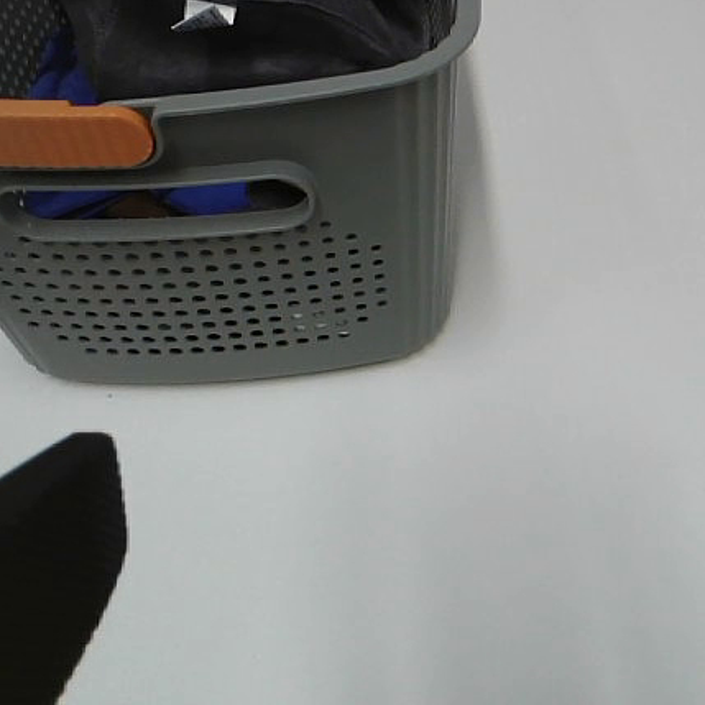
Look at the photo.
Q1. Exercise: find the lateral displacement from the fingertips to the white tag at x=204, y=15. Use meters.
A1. Left 0.120 meters

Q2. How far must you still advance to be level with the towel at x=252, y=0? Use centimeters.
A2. ~35.9 centimeters

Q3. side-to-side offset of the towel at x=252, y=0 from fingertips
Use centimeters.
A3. Left 9.7 centimeters

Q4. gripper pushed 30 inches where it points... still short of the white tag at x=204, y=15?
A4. No

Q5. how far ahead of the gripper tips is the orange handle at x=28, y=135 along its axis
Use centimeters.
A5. ~17.7 centimeters

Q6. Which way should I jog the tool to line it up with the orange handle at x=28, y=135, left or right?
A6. Left

